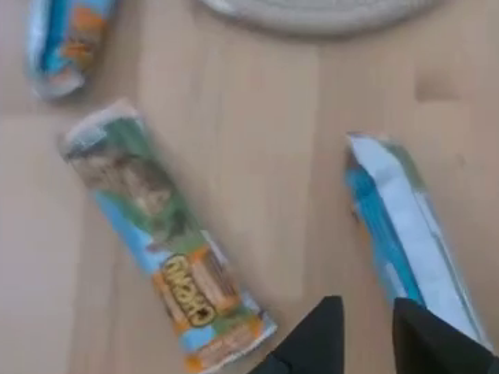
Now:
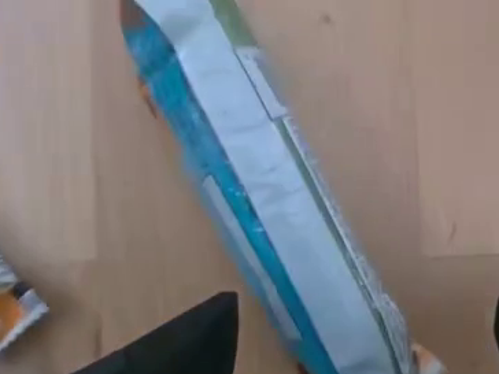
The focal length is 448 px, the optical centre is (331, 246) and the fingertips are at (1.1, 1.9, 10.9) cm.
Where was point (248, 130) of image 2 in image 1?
[418, 241]
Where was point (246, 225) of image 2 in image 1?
[410, 294]
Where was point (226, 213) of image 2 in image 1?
[398, 285]
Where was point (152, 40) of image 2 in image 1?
[364, 181]
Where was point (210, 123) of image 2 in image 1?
[396, 234]
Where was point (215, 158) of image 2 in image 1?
[396, 254]
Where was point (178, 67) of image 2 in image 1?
[378, 198]
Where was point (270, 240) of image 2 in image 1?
[426, 305]
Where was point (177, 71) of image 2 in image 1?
[377, 200]
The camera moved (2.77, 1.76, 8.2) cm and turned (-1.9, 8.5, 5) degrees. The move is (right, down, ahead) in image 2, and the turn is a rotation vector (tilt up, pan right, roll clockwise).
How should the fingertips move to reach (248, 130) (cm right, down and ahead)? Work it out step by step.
In image 1: (418, 241)
Lens distortion: small
Without the rotation = (418, 241) rotated by (1.9, -8.5, -5) degrees = (349, 222)
Disparity in x = 349 - 248 = 101 px
Pixels from centre = 349 - 331 = 18 px
Depth = (focal length * move right - pixels from centre * move ahead) / disparity = (448 * 2.77 - 18 * 8.2) / 101 = (1240.96 - 147.6) / 101 = 1093.36 / 101 = 10.8 cm
Right of the camera = (x - centre x) * depth / focal length = (248 - 331) * 10.8 / 448 = -2.0 cm
Down from the camera = (y - centre y) * depth / focal length = (130 - 246) * 10.8 / 448 = -2.8 cm
Offset = (right, down, depth) - fingertips = (-2.0, -2.8, 10.8) - (1.1, 1.9, 10.9) = (-3.1, -4.7, -0.1) cm
If I closed now, would that point be between the fingertips? no
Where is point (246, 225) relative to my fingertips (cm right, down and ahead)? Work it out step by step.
In image 1: (410, 294)
Lens distortion: small
Without the rotation = (410, 294) rotated by (1.9, -8.5, -5) degrees = (346, 274)
Disparity in x = 346 - 246 = 100 px
Pixels from centre = 346 - 331 = 15 px
Depth = (focal length * move right - pixels from centre * move ahead) / disparity = (448 * 2.77 - 15 * 8.2) / 100 = (1240.96 - 123) / 100 = 1117.96 / 100 = 11.2 cm
Right of the camera = (x - centre x) * depth / focal length = (246 - 331) * 11.2 / 448 = -2.1 cm
Down from the camera = (y - centre y) * depth / focal length = (225 - 246) * 11.2 / 448 = -0.5 cm
Offset = (right, down, depth) - fingertips = (-2.1, -0.5, 11.2) - (1.1, 1.9, 10.9) = (-3.2, -2.4, 0.3) cm
If I closed now, would that point be between the fingertips? no
